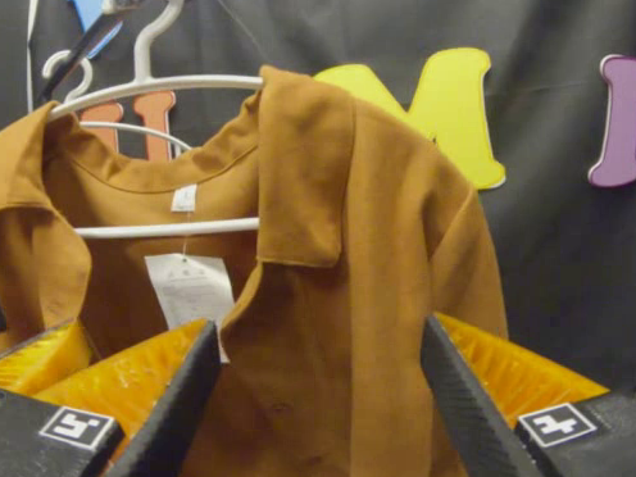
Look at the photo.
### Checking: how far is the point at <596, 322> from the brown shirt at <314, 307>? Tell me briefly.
approx 0.868 m

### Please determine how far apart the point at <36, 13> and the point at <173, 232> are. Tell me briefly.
I'd say 0.968 m.

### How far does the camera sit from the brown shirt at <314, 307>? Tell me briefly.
0.241 m.

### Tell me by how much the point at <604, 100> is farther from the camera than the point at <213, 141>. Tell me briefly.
Looks like 0.403 m.

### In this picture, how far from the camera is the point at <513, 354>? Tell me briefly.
0.114 m from the camera.

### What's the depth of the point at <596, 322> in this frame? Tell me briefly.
About 0.784 m.

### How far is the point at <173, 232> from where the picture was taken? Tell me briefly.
Roughly 0.238 m.

